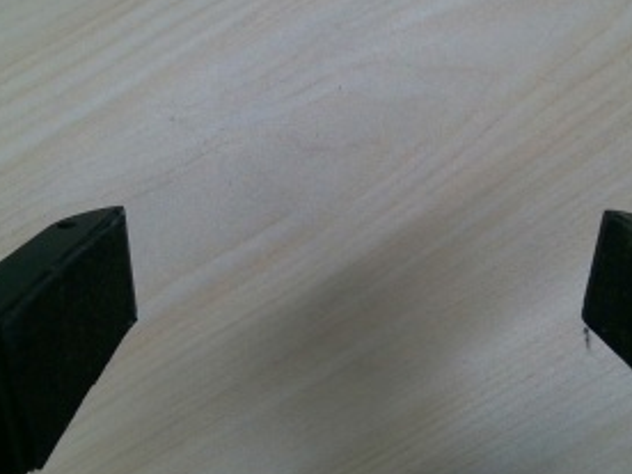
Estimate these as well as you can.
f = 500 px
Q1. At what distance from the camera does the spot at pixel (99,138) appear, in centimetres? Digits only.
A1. 15.6

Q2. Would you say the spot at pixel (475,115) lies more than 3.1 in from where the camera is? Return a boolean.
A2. True

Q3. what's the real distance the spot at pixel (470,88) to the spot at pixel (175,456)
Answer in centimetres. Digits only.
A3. 13.9

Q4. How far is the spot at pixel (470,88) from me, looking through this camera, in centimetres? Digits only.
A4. 14.6

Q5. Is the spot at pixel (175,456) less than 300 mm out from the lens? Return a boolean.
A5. True

